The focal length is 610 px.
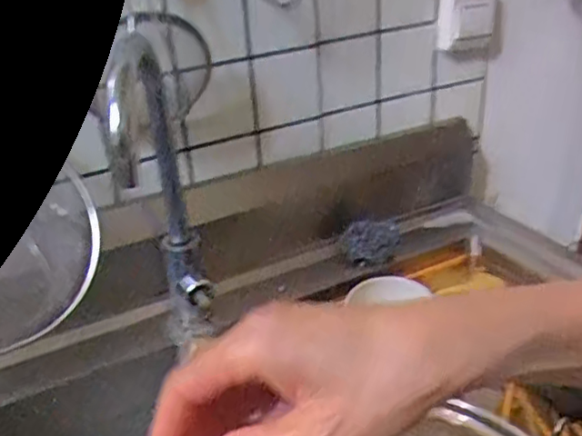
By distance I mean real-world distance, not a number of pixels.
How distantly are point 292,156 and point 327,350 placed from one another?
638 millimetres

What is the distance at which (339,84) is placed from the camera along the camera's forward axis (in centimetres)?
86.5

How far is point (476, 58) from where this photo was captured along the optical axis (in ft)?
2.95

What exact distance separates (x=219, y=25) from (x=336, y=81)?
0.18 meters

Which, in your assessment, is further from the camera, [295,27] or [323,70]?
[323,70]

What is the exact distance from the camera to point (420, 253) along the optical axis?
0.89 meters

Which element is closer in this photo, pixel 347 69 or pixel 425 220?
pixel 347 69

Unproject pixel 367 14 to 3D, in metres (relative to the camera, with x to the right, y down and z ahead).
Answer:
(0.105, -0.279, 0.838)

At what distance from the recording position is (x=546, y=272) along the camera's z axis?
0.84 metres

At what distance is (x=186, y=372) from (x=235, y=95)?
0.60 metres

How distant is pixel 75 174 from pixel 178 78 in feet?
0.52

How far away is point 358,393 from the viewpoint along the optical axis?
22.3 centimetres

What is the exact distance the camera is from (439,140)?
0.96 meters

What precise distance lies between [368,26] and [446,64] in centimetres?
14.3

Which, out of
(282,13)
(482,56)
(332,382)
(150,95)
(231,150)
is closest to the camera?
(332,382)

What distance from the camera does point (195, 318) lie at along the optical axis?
736mm

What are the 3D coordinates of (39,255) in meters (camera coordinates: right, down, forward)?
(-0.284, 0.043, 0.691)

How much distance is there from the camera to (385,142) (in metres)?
0.91

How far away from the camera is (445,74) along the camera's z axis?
0.93 m

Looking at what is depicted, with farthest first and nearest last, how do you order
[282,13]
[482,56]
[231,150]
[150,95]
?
[482,56]
[231,150]
[282,13]
[150,95]

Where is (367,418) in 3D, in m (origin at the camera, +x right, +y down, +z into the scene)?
(0.028, 0.072, 0.220)

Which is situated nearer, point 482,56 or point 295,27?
point 295,27
